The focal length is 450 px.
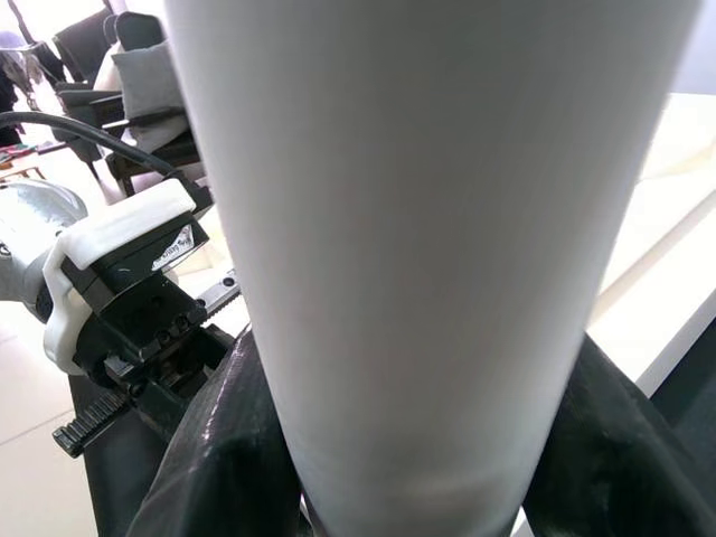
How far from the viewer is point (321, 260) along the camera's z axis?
50 millimetres

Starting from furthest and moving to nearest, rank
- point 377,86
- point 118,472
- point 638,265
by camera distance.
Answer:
1. point 638,265
2. point 118,472
3. point 377,86

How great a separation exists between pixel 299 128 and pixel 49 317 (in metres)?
0.190

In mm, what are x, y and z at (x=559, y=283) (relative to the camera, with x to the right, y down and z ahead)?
(24, 2, 52)

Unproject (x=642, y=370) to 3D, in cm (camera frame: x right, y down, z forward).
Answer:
(12.3, 4.6, 19.1)

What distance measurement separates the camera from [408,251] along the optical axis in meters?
0.048

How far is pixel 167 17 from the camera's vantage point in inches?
1.75

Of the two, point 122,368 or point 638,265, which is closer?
point 122,368

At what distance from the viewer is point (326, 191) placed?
4.6 centimetres

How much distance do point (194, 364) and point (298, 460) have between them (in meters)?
0.155

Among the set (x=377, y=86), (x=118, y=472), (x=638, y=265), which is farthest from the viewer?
(x=638, y=265)

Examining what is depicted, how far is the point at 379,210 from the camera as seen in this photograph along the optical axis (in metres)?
0.046

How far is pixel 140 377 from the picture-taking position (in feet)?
0.615

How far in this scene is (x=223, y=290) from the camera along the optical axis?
0.697 feet

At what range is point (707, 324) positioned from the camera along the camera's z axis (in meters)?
0.224

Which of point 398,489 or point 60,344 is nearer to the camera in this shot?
point 398,489

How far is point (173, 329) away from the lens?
0.598ft

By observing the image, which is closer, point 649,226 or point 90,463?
point 90,463

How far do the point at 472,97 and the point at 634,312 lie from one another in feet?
0.744

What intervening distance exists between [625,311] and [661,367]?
32mm

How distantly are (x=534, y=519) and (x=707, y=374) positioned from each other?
0.192m

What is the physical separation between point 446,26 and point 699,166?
42.1cm

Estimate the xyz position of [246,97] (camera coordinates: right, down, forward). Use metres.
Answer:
(-0.011, -0.016, 0.044)
